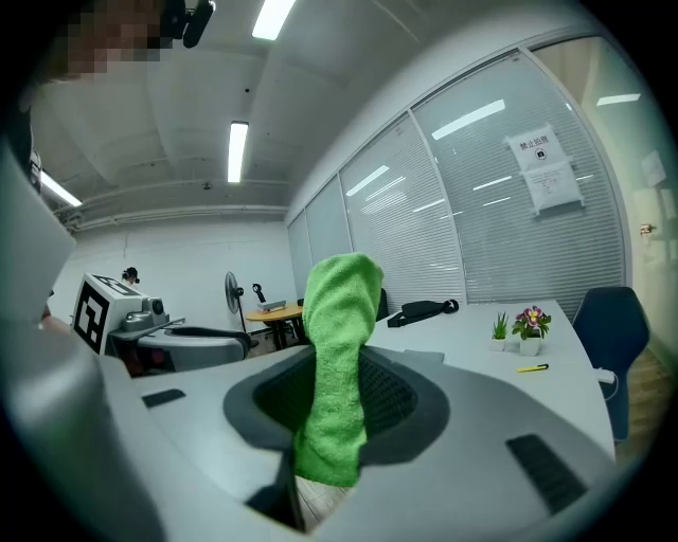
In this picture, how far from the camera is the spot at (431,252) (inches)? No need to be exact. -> 43 inches
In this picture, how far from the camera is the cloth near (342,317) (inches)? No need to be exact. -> 4 inches
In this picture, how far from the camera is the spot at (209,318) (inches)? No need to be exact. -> 105 inches
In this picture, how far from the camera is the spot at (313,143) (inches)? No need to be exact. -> 89 inches
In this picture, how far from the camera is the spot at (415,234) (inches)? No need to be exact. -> 46 inches
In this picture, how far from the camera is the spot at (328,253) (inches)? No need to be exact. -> 88 inches
